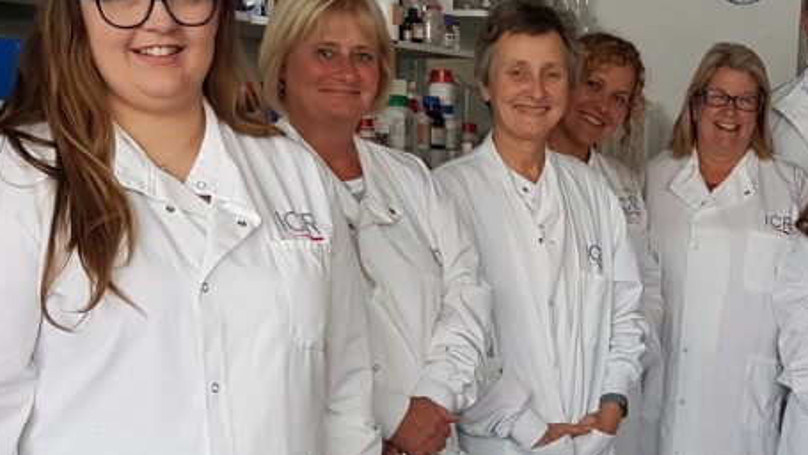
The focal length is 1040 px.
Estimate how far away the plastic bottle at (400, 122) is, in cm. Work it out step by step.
Endpoints: (396, 94), (400, 150)
Real size ≈ 15.8 cm
Size in the image = √((400 - 396)² + (150 - 94)²) = 56 px
Distance from the camera = focal length · real size / size in the image = 1040 · 15.8 / 56 = 293.4 cm
